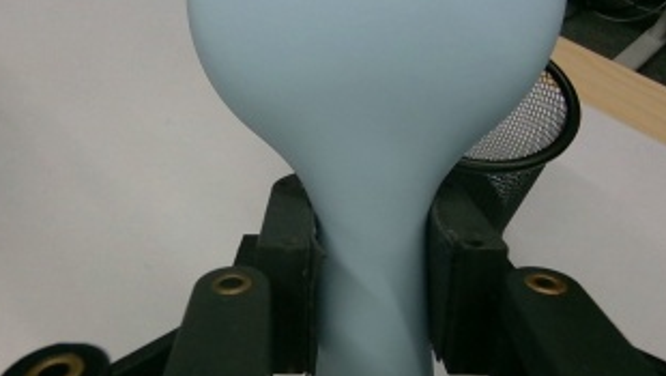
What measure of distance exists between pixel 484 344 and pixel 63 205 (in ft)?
0.91

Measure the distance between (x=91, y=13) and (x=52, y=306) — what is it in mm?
269

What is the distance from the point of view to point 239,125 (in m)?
0.32

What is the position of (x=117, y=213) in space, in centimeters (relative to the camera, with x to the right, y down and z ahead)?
(-12.9, 1.5, 27.7)

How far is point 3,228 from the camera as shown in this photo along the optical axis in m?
0.27

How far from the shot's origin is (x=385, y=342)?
7.8 cm

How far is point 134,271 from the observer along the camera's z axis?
0.26 metres

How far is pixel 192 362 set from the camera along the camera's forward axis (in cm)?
5.2

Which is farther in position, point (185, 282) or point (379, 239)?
point (185, 282)

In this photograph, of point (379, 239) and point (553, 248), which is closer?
point (379, 239)

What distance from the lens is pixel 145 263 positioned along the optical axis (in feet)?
0.85

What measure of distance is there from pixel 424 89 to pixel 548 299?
34 mm

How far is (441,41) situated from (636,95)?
404 millimetres

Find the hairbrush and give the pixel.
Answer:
(374,108)

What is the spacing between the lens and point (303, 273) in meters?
0.07

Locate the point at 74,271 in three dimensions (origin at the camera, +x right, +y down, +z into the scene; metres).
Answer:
(-0.143, 0.046, 0.254)

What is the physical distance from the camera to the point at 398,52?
0.06 m

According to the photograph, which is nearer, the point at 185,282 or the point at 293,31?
the point at 293,31
